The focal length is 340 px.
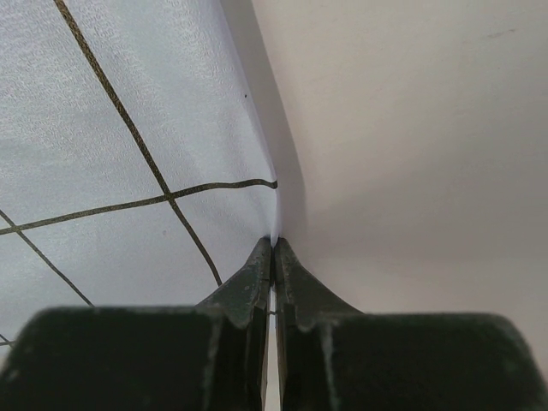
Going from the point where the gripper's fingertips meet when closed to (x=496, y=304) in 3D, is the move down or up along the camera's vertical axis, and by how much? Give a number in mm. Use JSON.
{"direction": "down", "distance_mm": 33}

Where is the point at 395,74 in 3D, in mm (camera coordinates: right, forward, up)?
(36, 102, 40)

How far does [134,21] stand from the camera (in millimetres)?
96

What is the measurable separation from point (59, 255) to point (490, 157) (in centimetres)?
19.0

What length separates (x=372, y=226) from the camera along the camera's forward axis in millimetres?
139

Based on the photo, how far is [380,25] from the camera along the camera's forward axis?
94 mm

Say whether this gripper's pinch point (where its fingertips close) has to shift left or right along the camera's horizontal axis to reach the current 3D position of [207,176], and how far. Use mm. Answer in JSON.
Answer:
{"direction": "left", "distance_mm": 24}

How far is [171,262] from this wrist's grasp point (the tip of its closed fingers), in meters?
0.050

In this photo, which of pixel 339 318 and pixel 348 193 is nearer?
pixel 339 318

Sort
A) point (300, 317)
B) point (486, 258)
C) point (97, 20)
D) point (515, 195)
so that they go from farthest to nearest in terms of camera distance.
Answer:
point (486, 258) → point (515, 195) → point (97, 20) → point (300, 317)

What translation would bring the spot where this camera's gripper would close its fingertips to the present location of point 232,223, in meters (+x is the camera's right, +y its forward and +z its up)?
(-0.017, -0.009, 0.009)

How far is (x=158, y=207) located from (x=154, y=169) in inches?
0.75

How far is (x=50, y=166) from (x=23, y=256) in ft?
0.210

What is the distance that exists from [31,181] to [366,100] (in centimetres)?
13.3

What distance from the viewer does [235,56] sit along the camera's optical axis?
101 millimetres

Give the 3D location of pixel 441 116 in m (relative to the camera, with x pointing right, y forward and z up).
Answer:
(0.054, 0.109, 0.029)

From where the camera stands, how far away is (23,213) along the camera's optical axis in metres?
0.145

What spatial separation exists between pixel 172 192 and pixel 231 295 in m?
0.063

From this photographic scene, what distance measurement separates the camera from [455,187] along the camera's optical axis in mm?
125

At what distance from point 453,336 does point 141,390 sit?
3.0cm

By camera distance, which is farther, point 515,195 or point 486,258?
point 486,258

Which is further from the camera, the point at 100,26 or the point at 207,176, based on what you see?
the point at 207,176

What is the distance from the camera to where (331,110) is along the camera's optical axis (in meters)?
0.109

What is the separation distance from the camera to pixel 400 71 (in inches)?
3.97

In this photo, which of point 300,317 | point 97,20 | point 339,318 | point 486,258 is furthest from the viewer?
point 486,258

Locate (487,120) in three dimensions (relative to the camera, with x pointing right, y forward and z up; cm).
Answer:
(6.9, 10.8, 2.8)

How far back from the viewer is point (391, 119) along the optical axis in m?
0.110
